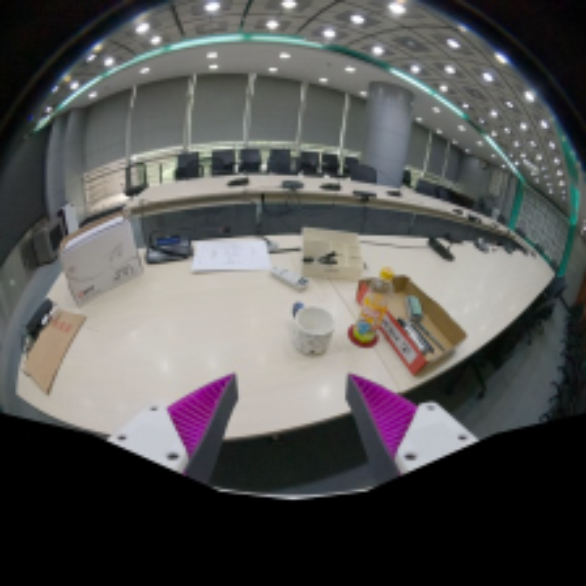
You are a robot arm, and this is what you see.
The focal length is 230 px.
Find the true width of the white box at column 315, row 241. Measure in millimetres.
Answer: 223 mm.
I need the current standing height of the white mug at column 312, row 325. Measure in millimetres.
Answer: 79 mm.
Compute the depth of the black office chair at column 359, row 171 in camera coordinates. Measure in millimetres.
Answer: 3236 mm.
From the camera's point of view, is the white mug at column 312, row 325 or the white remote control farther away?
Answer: The white remote control.
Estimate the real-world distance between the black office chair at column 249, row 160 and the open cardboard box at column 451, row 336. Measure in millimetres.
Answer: 5087 mm.
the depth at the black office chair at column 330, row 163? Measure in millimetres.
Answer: 5315 mm.
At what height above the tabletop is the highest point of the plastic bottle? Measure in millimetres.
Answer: 190 mm.
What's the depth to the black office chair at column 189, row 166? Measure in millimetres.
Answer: 3627 mm.
